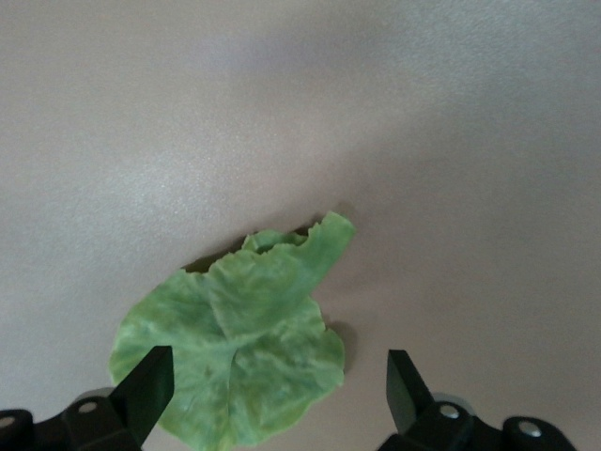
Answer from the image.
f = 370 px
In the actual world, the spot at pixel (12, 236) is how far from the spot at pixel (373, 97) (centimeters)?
18 centimeters
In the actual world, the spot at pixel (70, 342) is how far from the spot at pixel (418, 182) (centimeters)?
19 centimeters
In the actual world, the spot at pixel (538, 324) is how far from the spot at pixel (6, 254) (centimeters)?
27 centimeters
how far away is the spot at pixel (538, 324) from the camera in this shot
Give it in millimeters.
186 millimeters
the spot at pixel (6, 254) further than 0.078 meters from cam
yes
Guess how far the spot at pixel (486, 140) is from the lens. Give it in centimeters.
16 centimeters
